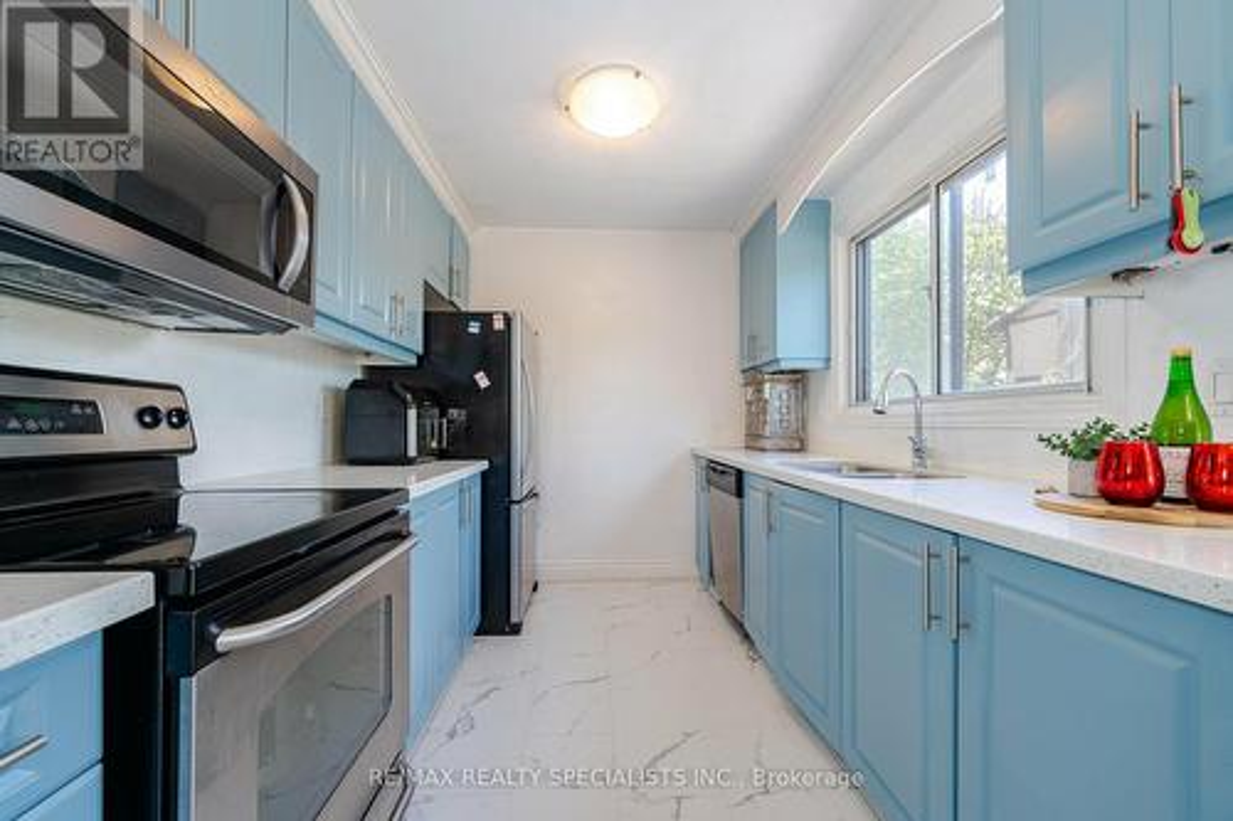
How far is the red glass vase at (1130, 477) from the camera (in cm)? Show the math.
Endpoints: (1096, 472), (1163, 473)
Physical size ≈ 12.2 cm
Size in the image = √((1163 - 1096)² + (473 - 472)²) = 67 px
Focal length ≈ 580 px
Depth = focal length × physical size / size in the image = 580 × 12.2 / 67 = 105.6 cm
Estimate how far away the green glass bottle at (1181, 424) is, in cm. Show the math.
Endpoints: (1183, 347), (1178, 500)
Physical size ≈ 29.1 cm
Size in the image = √((1183 - 1178)² + (500 - 347)²) = 153 px
Depth = focal length × physical size / size in the image = 580 × 29.1 / 153 = 110.3 cm
